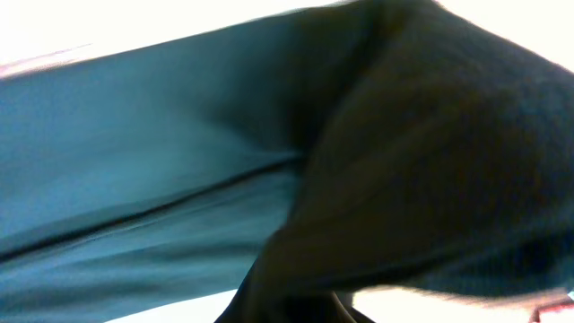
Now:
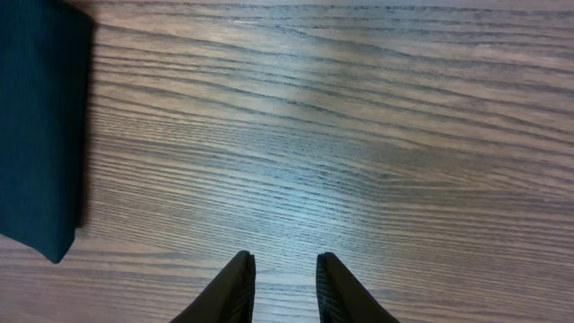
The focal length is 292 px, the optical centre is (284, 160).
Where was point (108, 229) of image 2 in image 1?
out of view
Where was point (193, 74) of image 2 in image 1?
out of view
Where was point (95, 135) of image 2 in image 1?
out of view
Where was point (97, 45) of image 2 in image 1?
out of view
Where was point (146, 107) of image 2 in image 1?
out of view
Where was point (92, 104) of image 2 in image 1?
out of view
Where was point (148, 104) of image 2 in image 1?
out of view
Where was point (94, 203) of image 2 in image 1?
out of view
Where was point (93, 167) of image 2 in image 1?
out of view
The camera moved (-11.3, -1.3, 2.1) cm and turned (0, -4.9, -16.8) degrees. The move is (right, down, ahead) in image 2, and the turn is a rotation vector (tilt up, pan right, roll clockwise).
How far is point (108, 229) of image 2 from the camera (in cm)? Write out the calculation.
In image 1: out of view, so can't triangulate
Depth ≈ 22.2 cm
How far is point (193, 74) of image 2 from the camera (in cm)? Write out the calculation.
In image 1: out of view, so can't triangulate
Depth ≈ 16.1 cm
